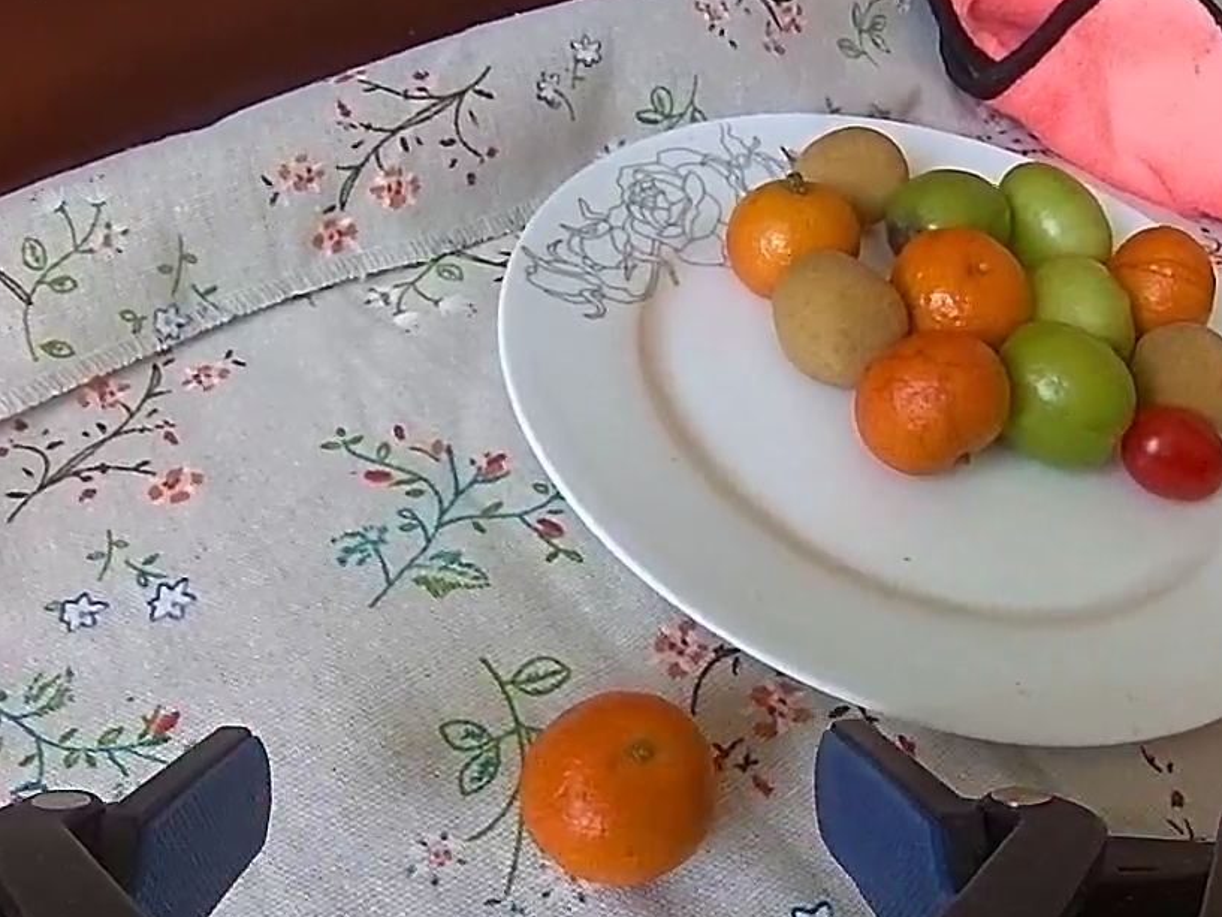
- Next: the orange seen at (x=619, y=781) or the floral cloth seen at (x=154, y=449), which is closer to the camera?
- The orange
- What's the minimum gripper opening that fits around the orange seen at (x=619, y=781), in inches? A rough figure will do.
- Approx. 1 in
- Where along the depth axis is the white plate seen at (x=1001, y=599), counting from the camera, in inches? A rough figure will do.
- Approx. 8 in
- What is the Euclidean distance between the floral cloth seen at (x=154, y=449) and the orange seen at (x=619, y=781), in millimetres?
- Approx. 128 mm
